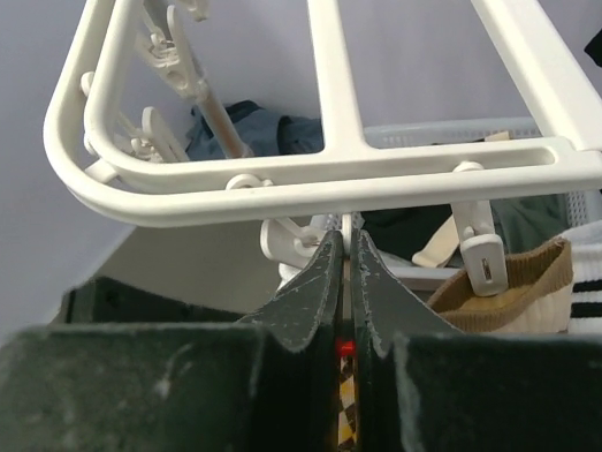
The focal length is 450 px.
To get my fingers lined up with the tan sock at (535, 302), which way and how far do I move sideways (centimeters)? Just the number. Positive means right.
7.6
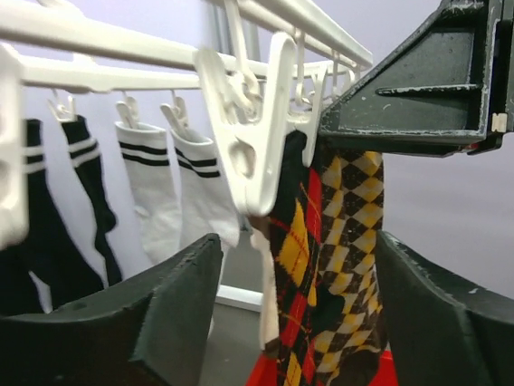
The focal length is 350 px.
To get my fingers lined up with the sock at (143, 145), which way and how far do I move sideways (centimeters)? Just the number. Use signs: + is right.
-17.9
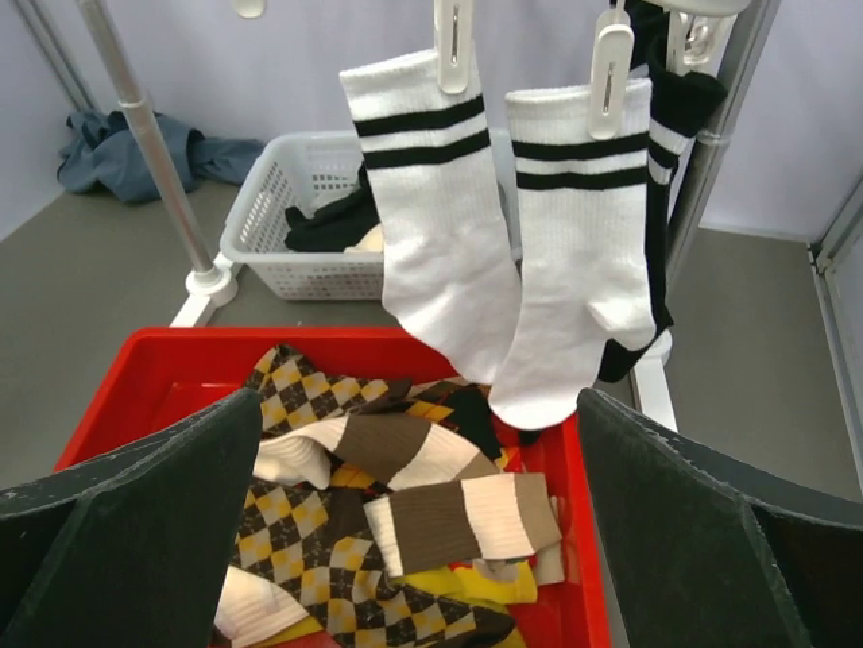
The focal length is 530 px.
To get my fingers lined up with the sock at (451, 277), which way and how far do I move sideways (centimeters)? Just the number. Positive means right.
1.7
